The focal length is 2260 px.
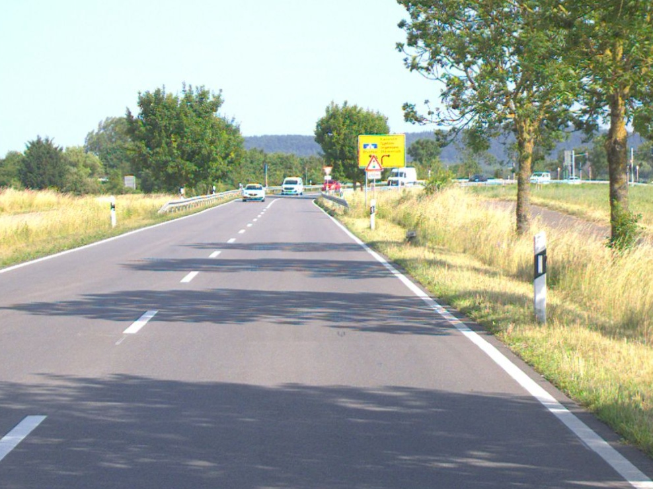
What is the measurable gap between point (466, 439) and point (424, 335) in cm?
877

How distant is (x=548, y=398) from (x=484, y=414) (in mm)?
1152

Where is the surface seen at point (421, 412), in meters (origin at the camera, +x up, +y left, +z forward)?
(-1.10, -0.62, 14.92)

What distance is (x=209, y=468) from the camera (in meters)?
12.1

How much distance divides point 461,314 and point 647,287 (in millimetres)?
5551

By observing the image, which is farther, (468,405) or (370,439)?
(468,405)

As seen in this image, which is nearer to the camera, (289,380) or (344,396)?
(344,396)

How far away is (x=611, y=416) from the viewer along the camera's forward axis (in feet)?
48.5

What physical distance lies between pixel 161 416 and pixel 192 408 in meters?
0.54

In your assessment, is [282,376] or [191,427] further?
[282,376]

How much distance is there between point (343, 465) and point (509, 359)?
7.20 m

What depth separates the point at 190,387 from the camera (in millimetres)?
16642

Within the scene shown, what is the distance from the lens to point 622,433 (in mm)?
13802

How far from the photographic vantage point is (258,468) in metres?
12.0

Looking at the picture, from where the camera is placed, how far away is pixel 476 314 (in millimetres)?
25738

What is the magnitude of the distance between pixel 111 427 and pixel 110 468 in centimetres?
212

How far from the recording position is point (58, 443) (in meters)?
13.1

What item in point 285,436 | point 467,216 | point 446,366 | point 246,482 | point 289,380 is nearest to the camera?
point 246,482

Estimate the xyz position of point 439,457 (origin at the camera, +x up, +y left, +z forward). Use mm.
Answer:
(-1169, -623, 12529)

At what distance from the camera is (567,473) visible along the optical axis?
11928 millimetres

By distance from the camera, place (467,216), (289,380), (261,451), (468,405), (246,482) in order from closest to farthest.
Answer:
(246,482)
(261,451)
(468,405)
(289,380)
(467,216)

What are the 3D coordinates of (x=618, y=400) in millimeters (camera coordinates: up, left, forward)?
(-1045, -1965, 15241)

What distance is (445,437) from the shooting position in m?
13.5
